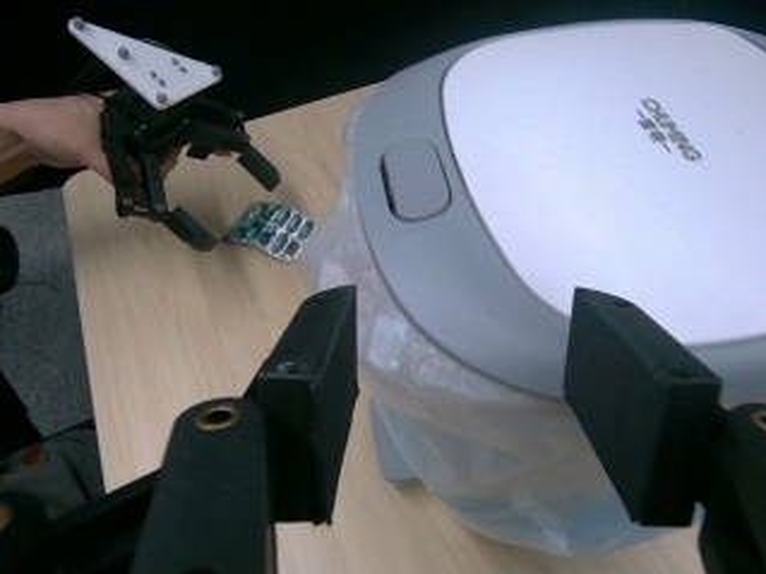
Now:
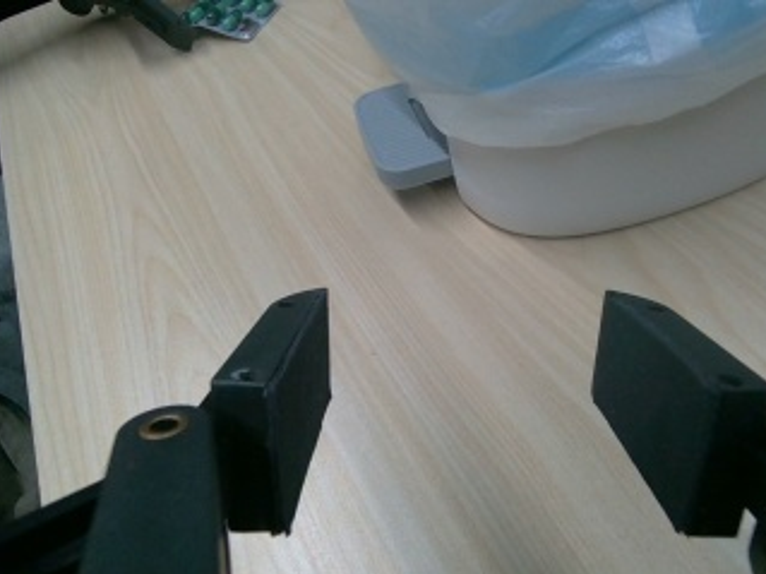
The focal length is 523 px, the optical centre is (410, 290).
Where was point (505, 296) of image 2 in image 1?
out of view
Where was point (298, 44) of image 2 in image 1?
hidden
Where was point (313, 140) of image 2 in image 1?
hidden
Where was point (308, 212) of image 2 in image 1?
hidden
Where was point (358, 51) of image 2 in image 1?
hidden
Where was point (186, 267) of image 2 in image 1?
hidden
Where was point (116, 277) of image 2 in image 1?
hidden
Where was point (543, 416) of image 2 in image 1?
out of view
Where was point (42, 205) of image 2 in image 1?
[123, 411]
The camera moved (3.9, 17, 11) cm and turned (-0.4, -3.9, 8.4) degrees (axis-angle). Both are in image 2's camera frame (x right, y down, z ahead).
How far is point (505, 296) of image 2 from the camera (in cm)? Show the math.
Same point in image 1: out of view, so can't triangulate
Depth ≈ 21.6 cm
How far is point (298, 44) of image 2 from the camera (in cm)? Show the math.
Same point in image 1: hidden, so can't triangulate
Depth ≈ 36.4 cm
